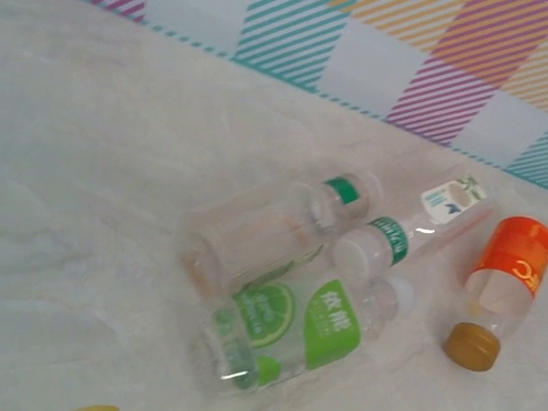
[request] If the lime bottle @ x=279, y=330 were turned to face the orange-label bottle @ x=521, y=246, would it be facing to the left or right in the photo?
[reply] Right
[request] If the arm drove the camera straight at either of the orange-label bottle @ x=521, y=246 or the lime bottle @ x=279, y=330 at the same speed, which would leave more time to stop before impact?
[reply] The orange-label bottle
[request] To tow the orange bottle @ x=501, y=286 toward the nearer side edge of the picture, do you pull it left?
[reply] No
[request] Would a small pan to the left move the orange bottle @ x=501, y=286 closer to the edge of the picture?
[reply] Yes
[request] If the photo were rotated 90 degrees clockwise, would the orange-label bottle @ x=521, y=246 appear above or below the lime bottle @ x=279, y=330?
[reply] Below
